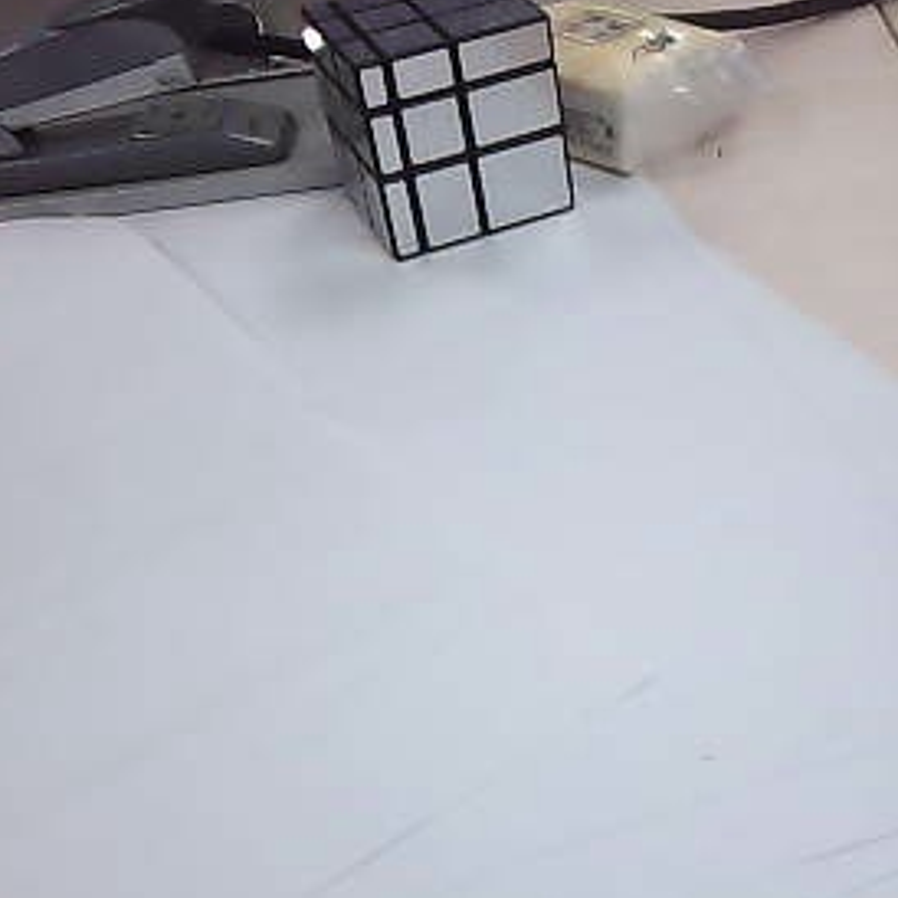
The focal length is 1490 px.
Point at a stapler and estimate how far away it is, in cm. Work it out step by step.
Position in the image: (119, 93)
Opposite edges: (70, 8), (92, 183)
Span in pixels = sqrt((92 - 70)^2 + (183 - 8)^2) = 176 px
Real span ≈ 5.3 cm
Depth = focal length * real span / span in pixels = 1490 * 5.3 / 176 = 44.9 cm
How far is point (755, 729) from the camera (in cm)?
27.5
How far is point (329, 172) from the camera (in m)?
0.48
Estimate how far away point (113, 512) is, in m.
0.35
